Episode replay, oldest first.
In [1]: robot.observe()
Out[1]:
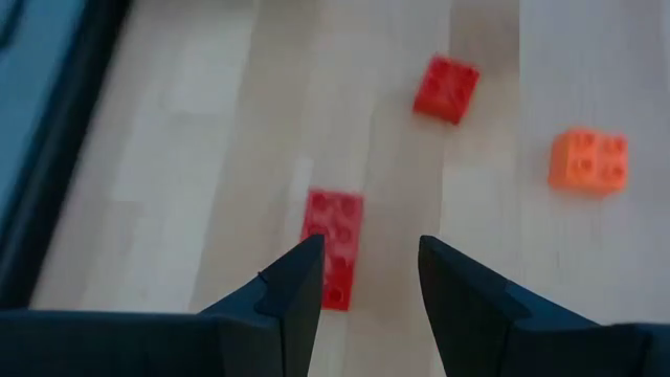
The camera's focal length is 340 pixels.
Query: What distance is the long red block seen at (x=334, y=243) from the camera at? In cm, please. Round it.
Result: 18
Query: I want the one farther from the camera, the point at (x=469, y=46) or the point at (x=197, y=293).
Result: point at (x=469, y=46)
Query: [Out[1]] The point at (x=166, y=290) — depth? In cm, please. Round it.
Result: 20
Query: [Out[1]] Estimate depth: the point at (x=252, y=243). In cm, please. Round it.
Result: 21
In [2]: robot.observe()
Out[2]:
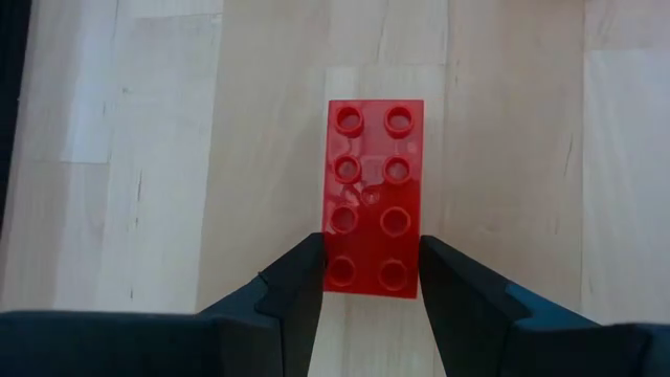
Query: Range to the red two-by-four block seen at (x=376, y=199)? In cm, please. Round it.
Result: 10
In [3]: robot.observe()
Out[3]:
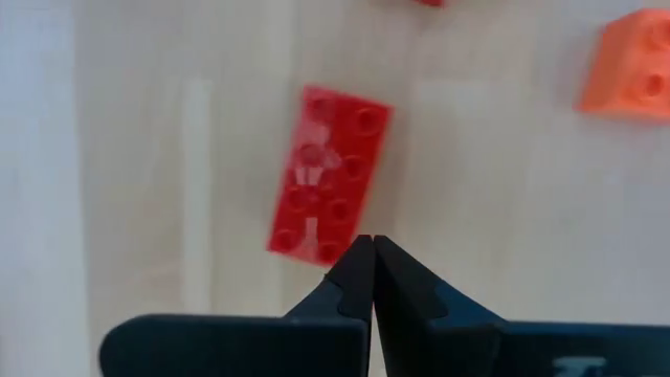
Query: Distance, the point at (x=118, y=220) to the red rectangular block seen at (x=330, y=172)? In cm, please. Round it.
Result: 10
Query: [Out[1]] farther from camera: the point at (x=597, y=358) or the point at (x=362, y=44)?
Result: point at (x=362, y=44)
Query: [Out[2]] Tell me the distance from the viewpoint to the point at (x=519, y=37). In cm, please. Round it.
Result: 11
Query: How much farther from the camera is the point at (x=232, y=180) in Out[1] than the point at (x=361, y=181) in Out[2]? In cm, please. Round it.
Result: 11
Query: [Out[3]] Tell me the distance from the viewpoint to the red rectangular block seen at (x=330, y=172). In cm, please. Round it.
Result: 12
